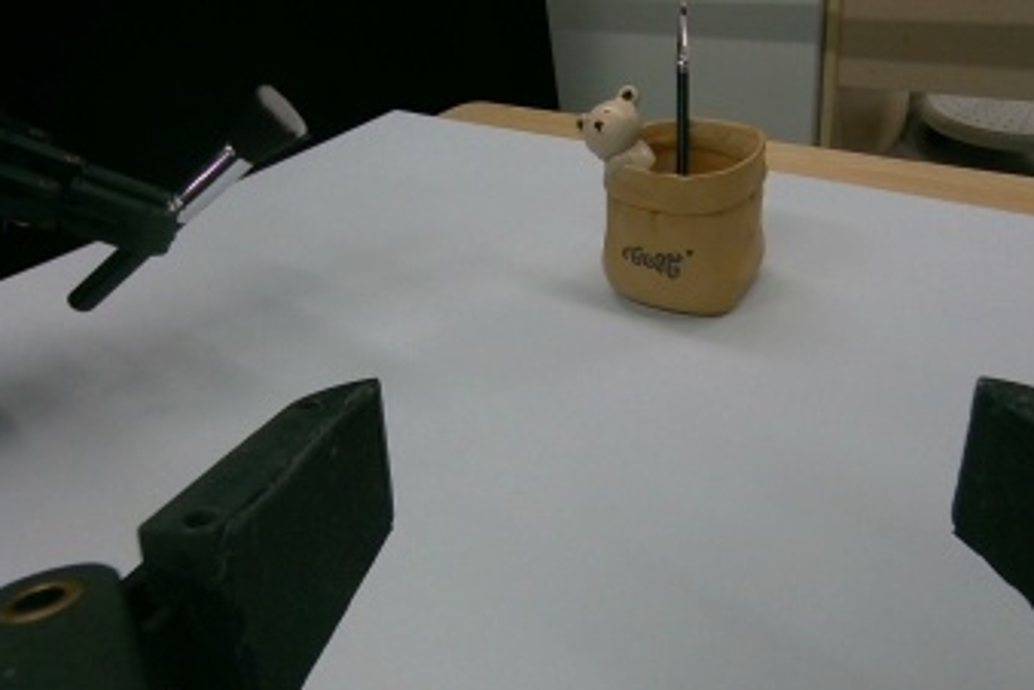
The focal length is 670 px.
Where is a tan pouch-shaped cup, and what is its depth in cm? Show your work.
Position in the image: (681, 230)
Endpoints: (608, 216), (761, 216)
Size in pixels = 761 - 608 = 153 px
Actual size ~ 7.3 cm
Depth = focal length * actual size / size in pixels = 670 * 7.3 / 153 = 32.0 cm
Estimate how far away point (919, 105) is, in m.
1.871
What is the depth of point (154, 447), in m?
0.312
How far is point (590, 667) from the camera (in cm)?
20.4
